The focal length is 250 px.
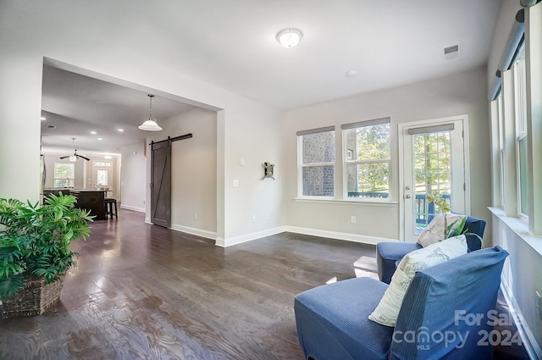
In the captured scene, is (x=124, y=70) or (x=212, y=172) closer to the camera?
(x=124, y=70)

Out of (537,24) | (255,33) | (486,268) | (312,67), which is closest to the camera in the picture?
(486,268)

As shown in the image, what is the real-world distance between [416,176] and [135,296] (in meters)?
4.18

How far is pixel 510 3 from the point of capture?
2.02 meters

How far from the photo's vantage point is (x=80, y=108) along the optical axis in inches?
207

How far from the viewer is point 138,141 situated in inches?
355

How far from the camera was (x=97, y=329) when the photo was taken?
6.16 ft

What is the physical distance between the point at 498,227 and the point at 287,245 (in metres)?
2.83

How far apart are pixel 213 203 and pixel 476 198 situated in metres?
4.31

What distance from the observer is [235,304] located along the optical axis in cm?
228

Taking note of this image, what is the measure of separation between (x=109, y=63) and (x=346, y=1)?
2621 millimetres

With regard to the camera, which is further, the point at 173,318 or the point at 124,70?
the point at 124,70

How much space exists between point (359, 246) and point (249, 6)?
374 centimetres

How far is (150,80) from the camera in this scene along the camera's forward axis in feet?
10.7

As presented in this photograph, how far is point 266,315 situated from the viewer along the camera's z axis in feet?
6.84

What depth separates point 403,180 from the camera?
4121mm

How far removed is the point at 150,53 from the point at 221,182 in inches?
86.3

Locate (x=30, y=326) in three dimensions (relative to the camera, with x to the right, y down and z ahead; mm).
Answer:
(-1843, 1125, 1918)

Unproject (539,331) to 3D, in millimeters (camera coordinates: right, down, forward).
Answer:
(1543, 873, 1438)

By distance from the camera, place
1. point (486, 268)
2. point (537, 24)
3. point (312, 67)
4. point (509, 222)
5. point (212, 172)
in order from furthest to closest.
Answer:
1. point (212, 172)
2. point (312, 67)
3. point (509, 222)
4. point (537, 24)
5. point (486, 268)

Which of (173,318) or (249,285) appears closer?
(173,318)

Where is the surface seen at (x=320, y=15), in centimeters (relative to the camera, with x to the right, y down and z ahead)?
(47, -155, 236)

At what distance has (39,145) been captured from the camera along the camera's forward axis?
237 cm
